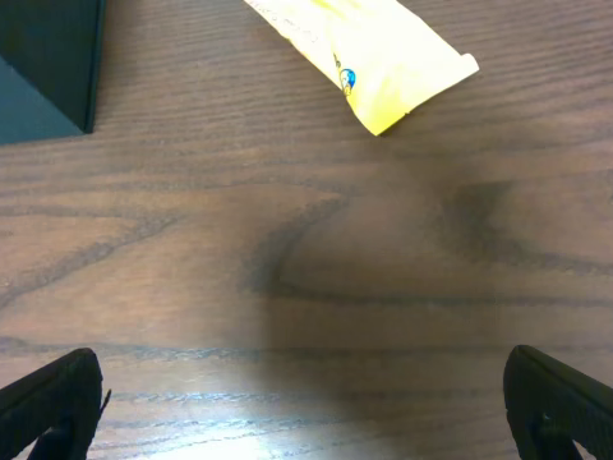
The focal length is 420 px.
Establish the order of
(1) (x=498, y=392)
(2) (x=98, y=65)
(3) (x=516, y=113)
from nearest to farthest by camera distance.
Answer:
(1) (x=498, y=392), (3) (x=516, y=113), (2) (x=98, y=65)

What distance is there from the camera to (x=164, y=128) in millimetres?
215

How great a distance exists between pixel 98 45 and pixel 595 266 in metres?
0.277

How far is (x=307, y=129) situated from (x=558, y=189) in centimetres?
12.1

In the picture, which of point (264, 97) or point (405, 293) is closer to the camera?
point (405, 293)

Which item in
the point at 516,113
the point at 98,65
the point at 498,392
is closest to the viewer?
the point at 498,392

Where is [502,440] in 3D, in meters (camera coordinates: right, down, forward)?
(0.077, 0.082, 0.163)

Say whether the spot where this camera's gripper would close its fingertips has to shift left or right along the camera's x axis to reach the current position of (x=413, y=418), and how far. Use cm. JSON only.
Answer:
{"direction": "right", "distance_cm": 4.6}

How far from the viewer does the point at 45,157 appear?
0.214m

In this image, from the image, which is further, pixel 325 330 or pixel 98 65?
pixel 98 65

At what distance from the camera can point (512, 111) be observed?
0.205 m

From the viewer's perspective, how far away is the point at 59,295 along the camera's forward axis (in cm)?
19.2

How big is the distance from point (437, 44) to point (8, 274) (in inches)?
9.10

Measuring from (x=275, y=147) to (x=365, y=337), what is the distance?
101 mm

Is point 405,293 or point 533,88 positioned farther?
point 533,88

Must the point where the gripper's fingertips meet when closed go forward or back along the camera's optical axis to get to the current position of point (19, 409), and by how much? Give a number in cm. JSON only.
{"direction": "back", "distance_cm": 2.2}

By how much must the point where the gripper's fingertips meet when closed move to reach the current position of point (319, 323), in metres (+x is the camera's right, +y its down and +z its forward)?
(0.008, 0.006, 0.086)

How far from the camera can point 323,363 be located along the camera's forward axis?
176 mm

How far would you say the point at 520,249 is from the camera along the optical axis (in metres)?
0.185

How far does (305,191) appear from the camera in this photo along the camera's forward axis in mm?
199

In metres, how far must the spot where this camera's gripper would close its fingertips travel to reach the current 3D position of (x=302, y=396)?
0.086

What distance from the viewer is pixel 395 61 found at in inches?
7.38

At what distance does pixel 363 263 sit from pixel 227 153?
87 millimetres

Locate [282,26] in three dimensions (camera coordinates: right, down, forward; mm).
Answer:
(-12, -104, 210)

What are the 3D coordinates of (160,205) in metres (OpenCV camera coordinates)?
(-0.072, -0.012, 0.202)

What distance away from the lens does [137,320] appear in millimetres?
186

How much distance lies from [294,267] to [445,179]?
82 mm
